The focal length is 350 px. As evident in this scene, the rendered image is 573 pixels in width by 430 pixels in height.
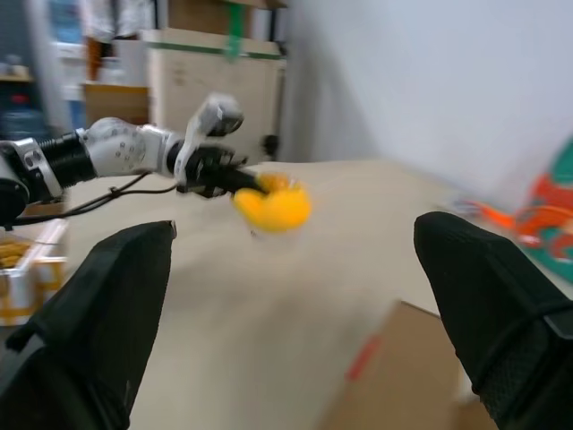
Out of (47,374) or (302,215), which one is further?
(302,215)

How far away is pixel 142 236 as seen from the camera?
83 mm

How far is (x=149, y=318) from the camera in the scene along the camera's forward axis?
81 mm

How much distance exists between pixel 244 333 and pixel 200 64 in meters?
0.86

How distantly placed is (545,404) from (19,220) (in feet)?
1.37

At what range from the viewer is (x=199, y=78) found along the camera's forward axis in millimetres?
1006

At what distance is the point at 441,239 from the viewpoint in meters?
0.09

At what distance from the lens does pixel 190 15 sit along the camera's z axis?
0.95 m

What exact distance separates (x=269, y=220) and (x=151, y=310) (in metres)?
0.29

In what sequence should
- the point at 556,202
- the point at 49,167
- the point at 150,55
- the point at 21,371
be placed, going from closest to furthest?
the point at 21,371 → the point at 49,167 → the point at 556,202 → the point at 150,55

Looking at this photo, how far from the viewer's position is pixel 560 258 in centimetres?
52.5

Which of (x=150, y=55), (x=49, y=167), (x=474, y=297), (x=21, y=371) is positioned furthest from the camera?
(x=150, y=55)

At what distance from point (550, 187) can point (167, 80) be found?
0.92m

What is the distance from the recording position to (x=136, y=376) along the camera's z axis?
2.93 inches

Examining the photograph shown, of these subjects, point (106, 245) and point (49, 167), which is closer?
point (106, 245)

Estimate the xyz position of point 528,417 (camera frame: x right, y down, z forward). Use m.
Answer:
(0.045, 0.037, 0.063)

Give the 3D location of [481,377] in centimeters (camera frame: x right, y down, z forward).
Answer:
(4.1, 3.4, 7.2)

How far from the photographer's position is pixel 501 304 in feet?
0.21

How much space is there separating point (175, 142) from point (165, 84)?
0.66 meters

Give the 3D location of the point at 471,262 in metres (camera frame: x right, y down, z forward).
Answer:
(0.039, 0.010, 0.072)

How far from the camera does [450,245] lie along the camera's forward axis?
0.08 meters

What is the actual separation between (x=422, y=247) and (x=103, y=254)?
0.08 metres

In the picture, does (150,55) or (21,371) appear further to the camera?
(150,55)
